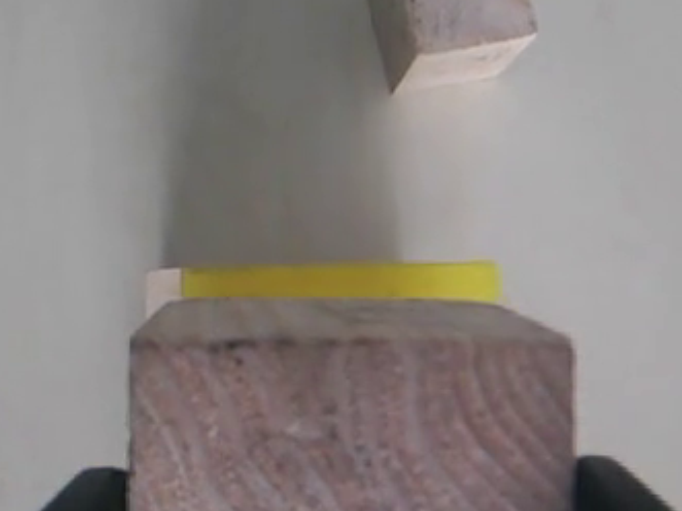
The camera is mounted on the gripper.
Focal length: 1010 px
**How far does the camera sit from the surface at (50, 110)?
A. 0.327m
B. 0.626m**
A

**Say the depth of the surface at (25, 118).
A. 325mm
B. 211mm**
A

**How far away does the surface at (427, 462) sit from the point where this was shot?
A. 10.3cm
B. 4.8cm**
A

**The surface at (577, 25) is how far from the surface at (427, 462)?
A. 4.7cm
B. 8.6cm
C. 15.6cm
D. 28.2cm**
D

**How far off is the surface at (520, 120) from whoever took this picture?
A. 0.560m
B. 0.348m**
B

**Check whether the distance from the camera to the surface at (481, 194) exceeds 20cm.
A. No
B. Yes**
B

